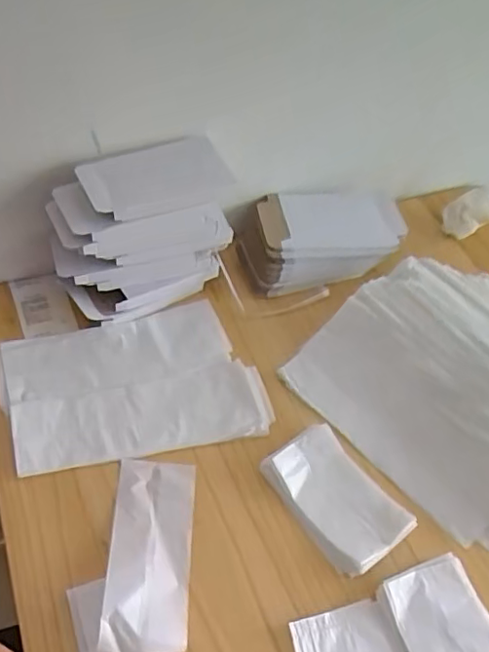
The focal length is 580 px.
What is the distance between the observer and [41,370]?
601 millimetres

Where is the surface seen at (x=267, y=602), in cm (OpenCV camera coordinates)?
(1.8, 23.5, 49.2)

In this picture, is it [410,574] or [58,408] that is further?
[58,408]

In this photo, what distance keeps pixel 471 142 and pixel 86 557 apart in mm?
776

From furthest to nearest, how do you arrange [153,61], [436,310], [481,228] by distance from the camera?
[481,228]
[436,310]
[153,61]

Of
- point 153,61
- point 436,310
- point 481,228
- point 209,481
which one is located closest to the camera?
point 153,61

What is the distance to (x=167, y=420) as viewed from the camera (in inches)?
23.14

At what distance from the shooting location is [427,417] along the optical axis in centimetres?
60.6

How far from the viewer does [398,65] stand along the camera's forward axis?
2.217 ft

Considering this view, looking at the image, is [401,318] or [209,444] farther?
[401,318]

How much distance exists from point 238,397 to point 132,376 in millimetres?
115

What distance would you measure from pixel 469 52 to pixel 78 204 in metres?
0.494

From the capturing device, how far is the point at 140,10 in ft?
1.295

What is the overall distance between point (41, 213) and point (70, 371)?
6.86 inches

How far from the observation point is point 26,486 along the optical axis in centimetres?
52.6

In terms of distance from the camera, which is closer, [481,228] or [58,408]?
[58,408]

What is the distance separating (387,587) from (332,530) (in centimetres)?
6.3

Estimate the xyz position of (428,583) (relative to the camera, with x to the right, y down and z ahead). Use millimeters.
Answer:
(155, 220, 510)

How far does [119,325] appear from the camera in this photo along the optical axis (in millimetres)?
649

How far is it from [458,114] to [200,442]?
58.2 centimetres

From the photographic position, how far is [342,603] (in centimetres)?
50.1

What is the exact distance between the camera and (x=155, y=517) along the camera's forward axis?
0.532m

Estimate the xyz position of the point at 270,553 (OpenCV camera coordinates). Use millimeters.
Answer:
(22, 203, 518)
